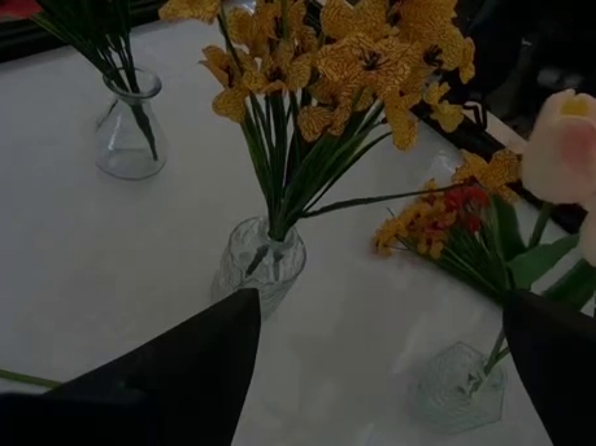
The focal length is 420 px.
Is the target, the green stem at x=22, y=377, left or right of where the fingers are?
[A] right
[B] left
[B] left
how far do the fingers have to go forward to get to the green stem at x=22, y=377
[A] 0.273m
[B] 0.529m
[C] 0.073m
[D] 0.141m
[D] 0.141m
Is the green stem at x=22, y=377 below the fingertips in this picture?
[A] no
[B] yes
[B] yes
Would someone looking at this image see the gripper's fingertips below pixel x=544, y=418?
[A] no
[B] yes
[A] no
